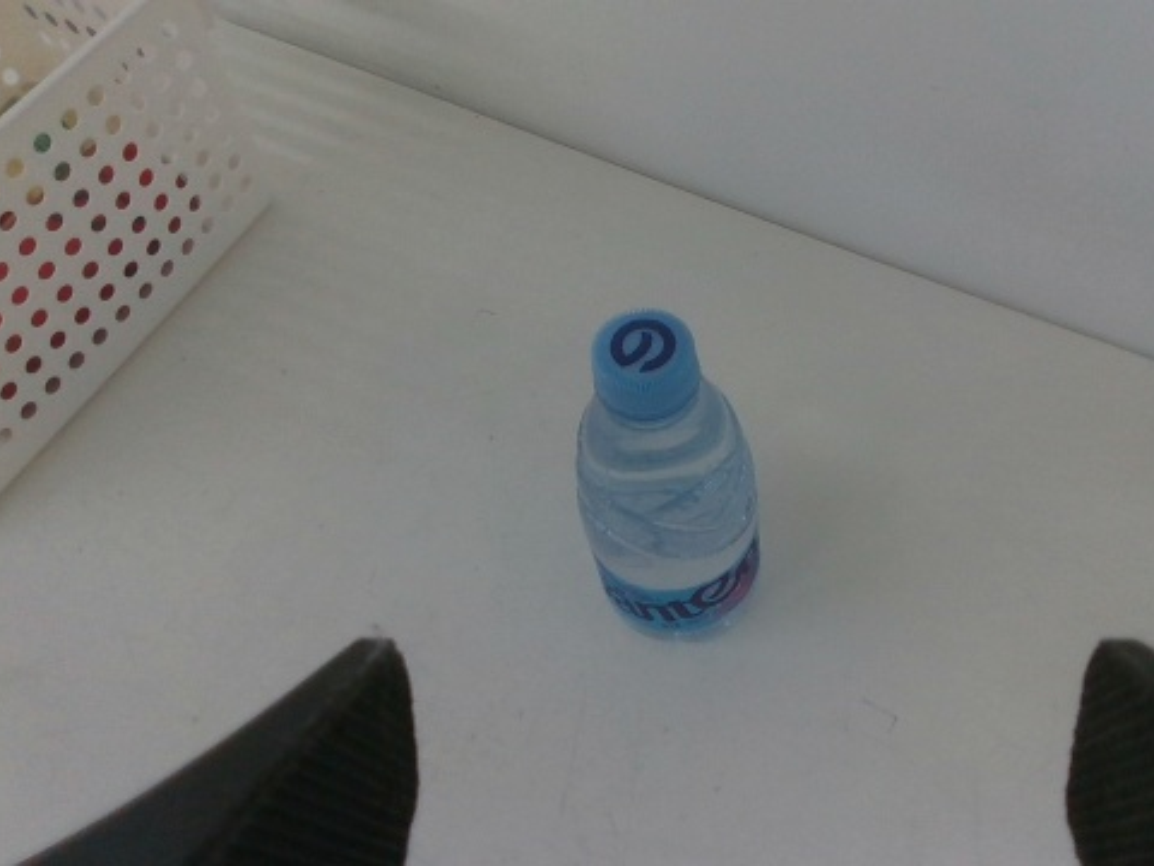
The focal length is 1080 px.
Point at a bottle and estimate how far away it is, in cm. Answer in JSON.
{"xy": [664, 482], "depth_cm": 34.3}
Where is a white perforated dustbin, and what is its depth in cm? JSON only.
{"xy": [58, 241], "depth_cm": 46.6}
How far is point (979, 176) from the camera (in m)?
0.481
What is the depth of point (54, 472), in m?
0.497
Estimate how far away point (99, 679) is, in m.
0.443
